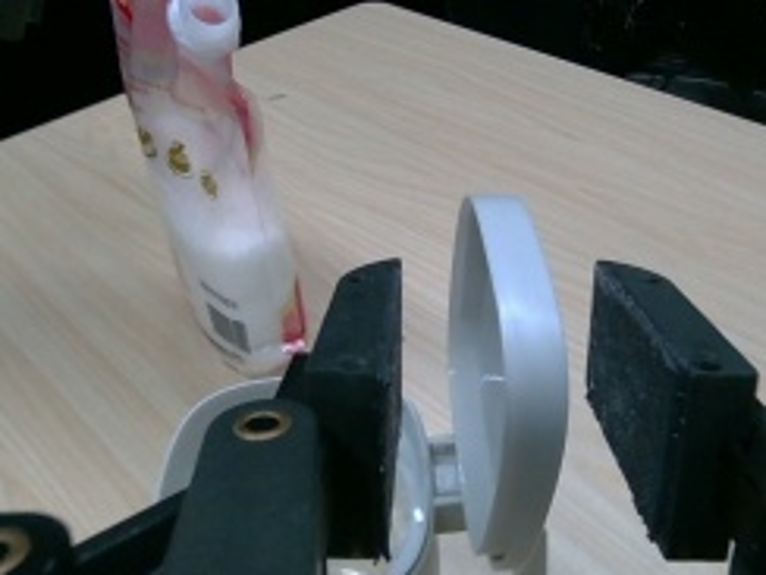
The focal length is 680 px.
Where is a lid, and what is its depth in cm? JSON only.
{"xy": [507, 334], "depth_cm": 12.6}
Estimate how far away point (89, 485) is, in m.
0.30
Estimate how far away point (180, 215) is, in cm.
28.6
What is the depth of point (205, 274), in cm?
29.2
